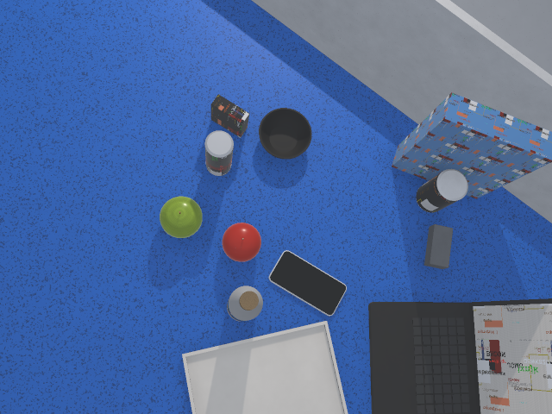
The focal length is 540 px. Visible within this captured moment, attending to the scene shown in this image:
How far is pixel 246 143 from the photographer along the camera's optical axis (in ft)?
3.781

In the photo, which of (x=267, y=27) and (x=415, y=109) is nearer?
(x=267, y=27)

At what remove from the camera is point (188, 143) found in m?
1.138

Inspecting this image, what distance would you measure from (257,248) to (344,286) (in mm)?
201

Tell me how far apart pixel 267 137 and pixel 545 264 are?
0.675m

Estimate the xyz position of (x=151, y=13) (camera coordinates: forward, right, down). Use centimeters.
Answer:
(119.3, -27.3, -42.5)

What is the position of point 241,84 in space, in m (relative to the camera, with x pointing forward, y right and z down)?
(1.181, -0.074, -0.269)

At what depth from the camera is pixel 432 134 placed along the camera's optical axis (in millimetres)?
969

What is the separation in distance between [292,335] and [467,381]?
37.0 centimetres

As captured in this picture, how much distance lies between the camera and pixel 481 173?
3.457 ft

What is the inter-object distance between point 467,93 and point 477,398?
0.657 meters

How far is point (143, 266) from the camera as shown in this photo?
1.073m

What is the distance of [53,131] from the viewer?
1.112 meters

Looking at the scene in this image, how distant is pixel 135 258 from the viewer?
1075 millimetres

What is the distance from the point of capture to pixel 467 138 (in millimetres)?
940

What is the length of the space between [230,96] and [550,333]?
2.599ft

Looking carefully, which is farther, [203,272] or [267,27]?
[267,27]

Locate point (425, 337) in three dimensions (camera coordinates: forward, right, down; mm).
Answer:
(1091, 307, 268)

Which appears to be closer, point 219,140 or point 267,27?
point 219,140

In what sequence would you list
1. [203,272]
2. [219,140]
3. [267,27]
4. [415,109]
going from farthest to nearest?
[415,109]
[267,27]
[203,272]
[219,140]

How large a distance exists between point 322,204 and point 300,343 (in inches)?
11.43

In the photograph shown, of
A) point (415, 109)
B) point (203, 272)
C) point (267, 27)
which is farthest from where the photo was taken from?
point (415, 109)

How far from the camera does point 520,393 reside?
99.9 cm
